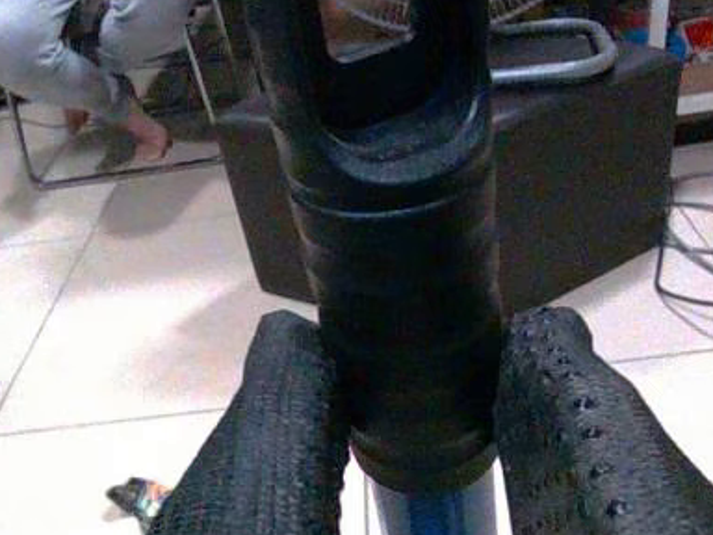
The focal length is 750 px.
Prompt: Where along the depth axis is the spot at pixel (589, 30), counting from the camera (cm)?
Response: The depth is 102.1 centimeters.

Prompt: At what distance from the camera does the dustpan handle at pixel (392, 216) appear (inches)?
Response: Looks like 3.0 inches.

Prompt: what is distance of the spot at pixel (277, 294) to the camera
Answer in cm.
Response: Approximately 116.0 centimeters.

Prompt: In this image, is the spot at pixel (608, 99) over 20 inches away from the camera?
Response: Yes

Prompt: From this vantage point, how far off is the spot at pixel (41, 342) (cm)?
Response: Its depth is about 116.6 centimeters.

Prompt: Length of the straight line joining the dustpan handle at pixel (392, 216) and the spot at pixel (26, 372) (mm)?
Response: Approximately 1154 millimeters.

